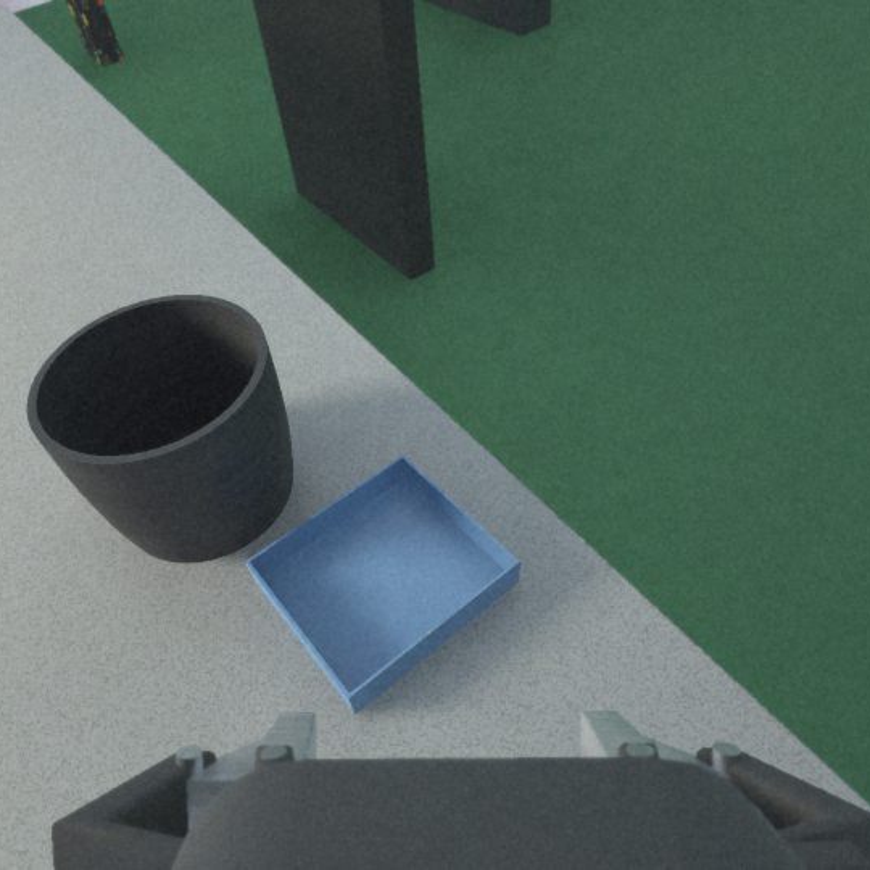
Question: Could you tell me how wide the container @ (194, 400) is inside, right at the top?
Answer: ~5 inches.

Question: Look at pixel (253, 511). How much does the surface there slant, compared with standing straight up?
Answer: ~8 degrees.

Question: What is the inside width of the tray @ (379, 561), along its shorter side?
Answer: ~4 inches.

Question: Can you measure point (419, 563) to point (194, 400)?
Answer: ~7 inches.

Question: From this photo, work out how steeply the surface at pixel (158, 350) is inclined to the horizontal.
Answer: ~88 degrees.

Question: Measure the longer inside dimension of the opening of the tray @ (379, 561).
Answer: ~4 inches.

